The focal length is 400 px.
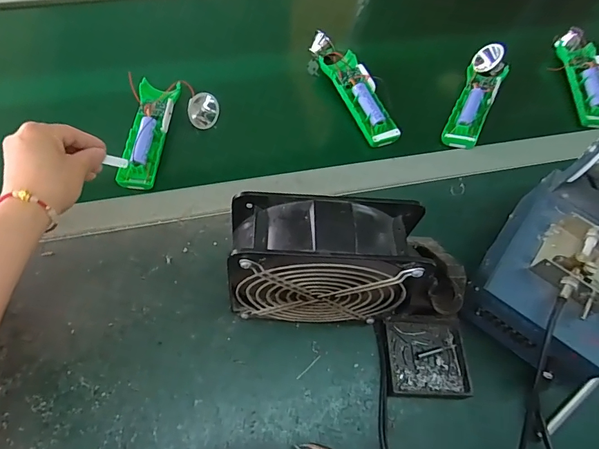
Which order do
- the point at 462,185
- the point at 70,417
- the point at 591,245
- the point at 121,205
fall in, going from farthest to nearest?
the point at 462,185 > the point at 121,205 > the point at 591,245 > the point at 70,417

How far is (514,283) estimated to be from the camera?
14.40 inches

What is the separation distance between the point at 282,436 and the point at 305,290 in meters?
0.134

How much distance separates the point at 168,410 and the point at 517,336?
12.43 inches

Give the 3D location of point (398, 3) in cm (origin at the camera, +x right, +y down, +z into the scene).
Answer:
(16.4, -37.3, 69.9)

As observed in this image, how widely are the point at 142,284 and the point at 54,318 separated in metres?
0.085

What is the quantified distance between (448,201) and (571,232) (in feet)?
0.417

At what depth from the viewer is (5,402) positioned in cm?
32.8

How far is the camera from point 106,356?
0.359m

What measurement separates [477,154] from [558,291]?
0.648 feet

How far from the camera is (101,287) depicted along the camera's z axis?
0.387 meters

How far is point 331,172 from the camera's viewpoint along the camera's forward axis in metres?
0.474

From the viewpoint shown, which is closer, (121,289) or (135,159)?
(121,289)

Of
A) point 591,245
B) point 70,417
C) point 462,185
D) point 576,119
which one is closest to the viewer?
point 70,417

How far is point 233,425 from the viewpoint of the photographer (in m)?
0.349

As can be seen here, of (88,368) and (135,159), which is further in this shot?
(135,159)

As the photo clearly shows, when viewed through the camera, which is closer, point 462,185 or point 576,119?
point 462,185

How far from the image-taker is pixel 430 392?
375mm

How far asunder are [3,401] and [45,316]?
7.7 centimetres

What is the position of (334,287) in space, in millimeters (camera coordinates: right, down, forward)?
(27, 50, 322)

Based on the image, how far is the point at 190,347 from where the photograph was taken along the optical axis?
374 mm

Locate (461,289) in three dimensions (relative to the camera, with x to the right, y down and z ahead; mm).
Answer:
(138, 56, 361)

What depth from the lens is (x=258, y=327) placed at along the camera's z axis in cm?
39.3
